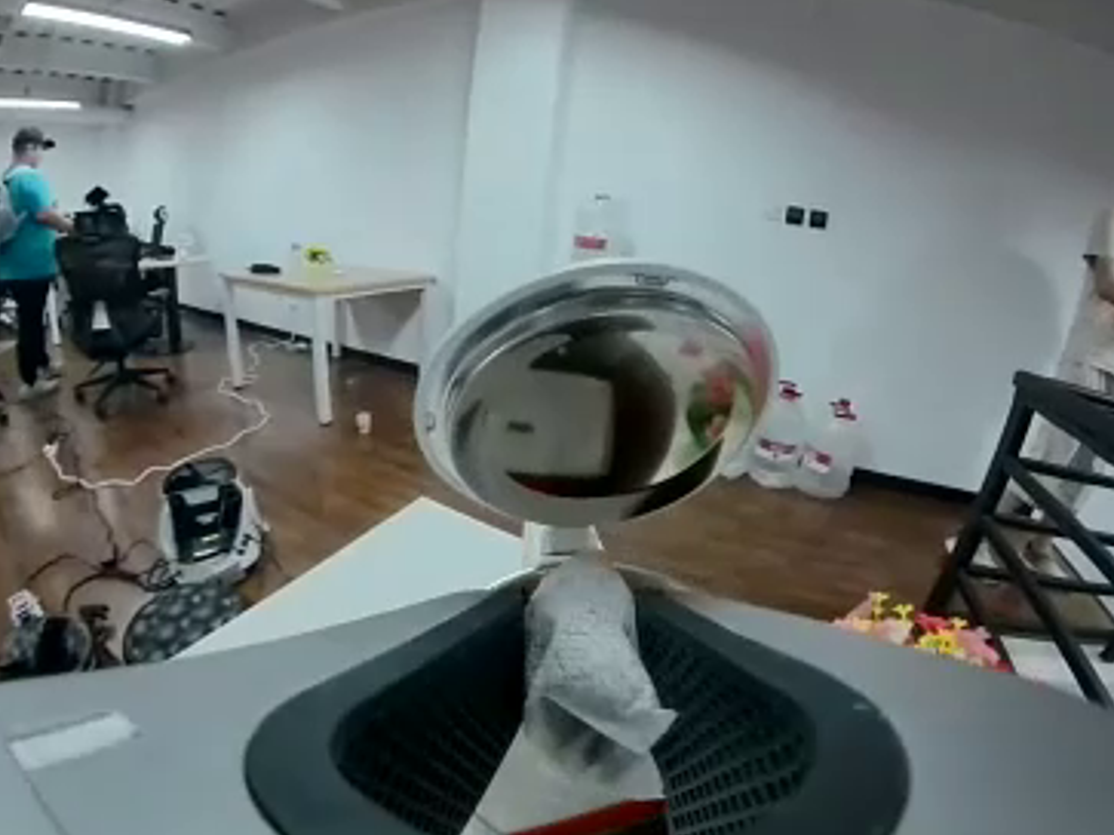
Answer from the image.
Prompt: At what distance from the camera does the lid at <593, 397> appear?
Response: About 6.0 inches.

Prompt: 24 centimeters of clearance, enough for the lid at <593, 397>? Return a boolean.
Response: True

